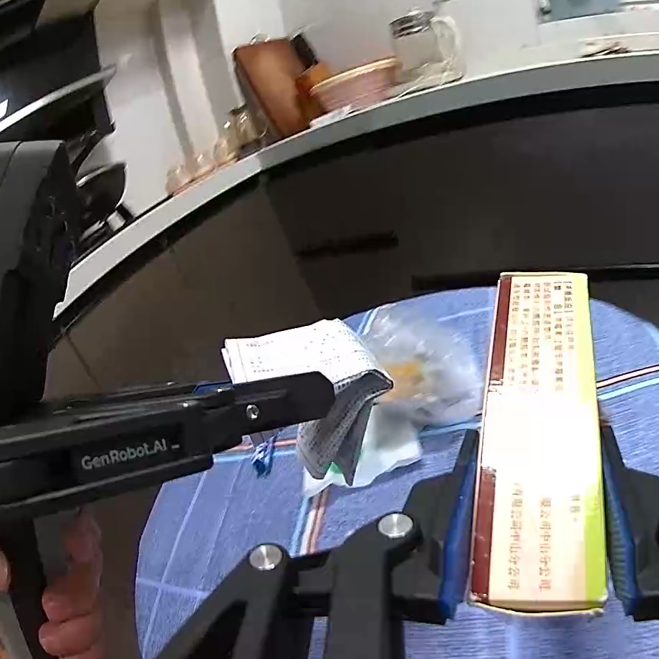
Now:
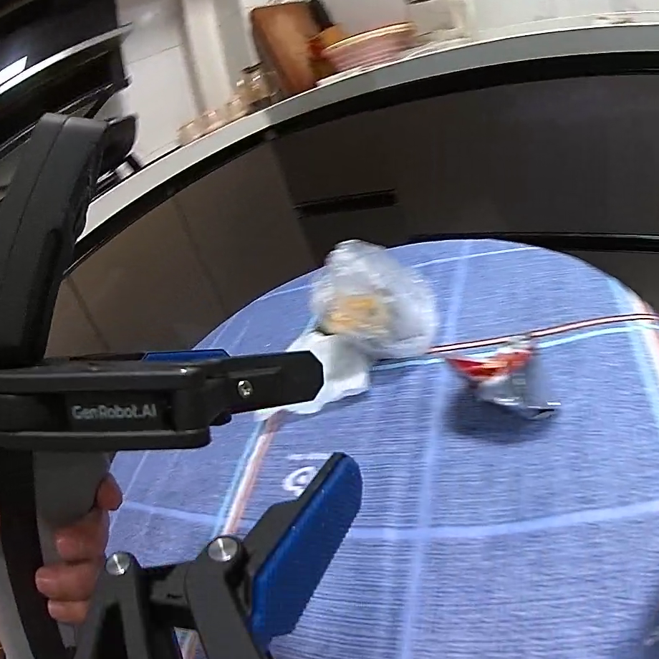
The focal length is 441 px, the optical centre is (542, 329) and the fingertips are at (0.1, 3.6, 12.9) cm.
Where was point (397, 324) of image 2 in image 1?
[443, 389]
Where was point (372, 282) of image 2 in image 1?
[418, 350]
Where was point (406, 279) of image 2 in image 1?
[445, 341]
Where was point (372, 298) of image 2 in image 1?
[414, 364]
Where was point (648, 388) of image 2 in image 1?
out of view
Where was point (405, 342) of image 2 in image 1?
[453, 406]
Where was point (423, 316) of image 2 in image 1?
[468, 377]
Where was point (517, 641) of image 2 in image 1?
out of view
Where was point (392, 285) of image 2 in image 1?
[436, 351]
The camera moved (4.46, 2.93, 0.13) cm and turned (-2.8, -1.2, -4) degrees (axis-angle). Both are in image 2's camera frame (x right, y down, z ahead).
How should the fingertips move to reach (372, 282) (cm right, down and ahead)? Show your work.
Same point in image 1: (418, 350)
Lens distortion: too large to triangulate
Depth ≈ 31.3 cm
Right of the camera ≈ -12.8 cm
Down from the camera ≈ -3.5 cm
From the fingertips = (right, down, depth) − fingertips = (-12.8, -3.5, 31.3) − (0.1, 3.6, 12.9) = (-12.9, -7.1, 18.4) cm
Between the fingers? no
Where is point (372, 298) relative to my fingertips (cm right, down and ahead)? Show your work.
Same point in image 1: (414, 364)
Lens distortion: too large to triangulate
Depth ≈ 31.9 cm
Right of the camera ≈ -13.1 cm
Down from the camera ≈ -2.4 cm
From the fingertips = (right, down, depth) − fingertips = (-13.1, -2.4, 31.9) − (0.1, 3.6, 12.9) = (-13.2, -6.0, 19.0) cm
Between the fingers? no
